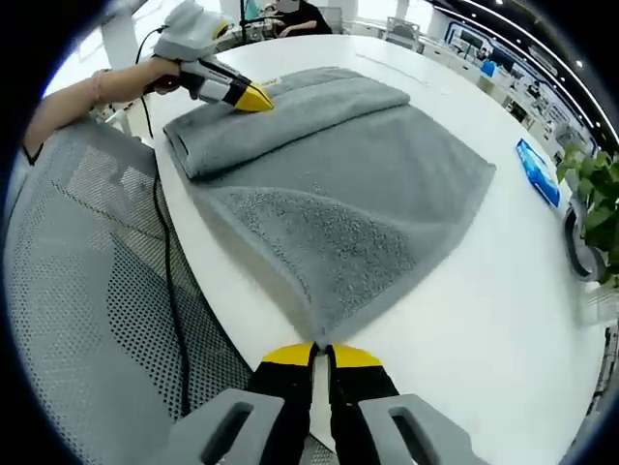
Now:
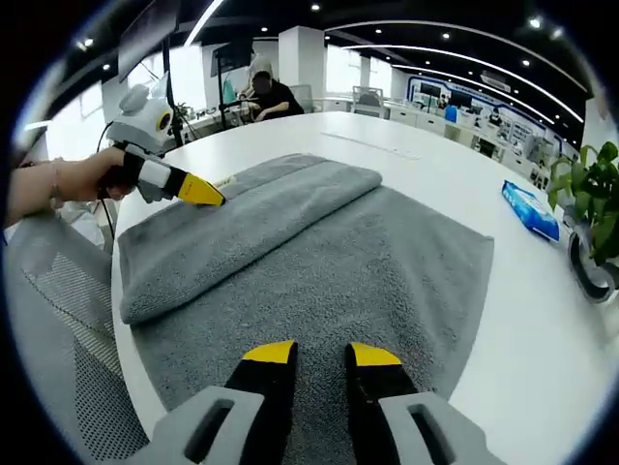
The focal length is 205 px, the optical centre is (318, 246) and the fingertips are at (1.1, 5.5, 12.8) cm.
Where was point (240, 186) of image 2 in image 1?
[287, 85]
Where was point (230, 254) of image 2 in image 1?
[287, 128]
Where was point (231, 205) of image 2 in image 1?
[280, 99]
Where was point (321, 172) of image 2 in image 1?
[359, 84]
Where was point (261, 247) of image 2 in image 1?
[314, 126]
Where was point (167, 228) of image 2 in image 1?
[216, 116]
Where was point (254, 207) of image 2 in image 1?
[303, 101]
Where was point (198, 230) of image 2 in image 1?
[248, 115]
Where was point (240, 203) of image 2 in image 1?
[289, 97]
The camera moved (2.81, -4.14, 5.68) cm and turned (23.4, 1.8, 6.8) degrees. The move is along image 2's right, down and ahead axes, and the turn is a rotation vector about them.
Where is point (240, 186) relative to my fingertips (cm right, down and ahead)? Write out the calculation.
Same point in image 1: (287, 85)
Lens distortion: too large to triangulate
Depth by eye ≈ 26.1 cm
Right of the camera ≈ -10.9 cm
Down from the camera ≈ -8.4 cm
From the fingertips = (right, down, depth) - fingertips = (-10.9, -8.4, 26.1) - (1.1, 5.5, 12.8) = (-12.0, -13.9, 13.3) cm
Would closing now pinch that exact spot? no
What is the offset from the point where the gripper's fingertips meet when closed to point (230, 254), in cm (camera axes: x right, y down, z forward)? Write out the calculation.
Same point in image 1: (287, 128)
Lens distortion: noticeable, but triangulation still works here
With the camera's turn undone = (287, 128) rotated by (-23.4, -1.8, -6.8) degrees = (277, 226)
Parallax in x = 277 - 230 = 47 px
Pixels from centre = 277 - 318 = -41 px
Depth = (focal length · move right - pixels from centre · move ahead) / parallax = (205 · 2.81 - (-41) · 5.68) / 47 = (576.05 - (-232.88)) / 47 = 808.93 / 47 = 17.2 cm
Right of the camera ≈ -7.9 cm
Down from the camera ≈ 0.7 cm
From the fingertips = (right, down, depth) - fingertips = (-7.9, 0.7, 17.2) - (1.1, 5.5, 12.8) = (-9.0, -4.8, 4.4) cm
Would closing now pinch that exact spot? no
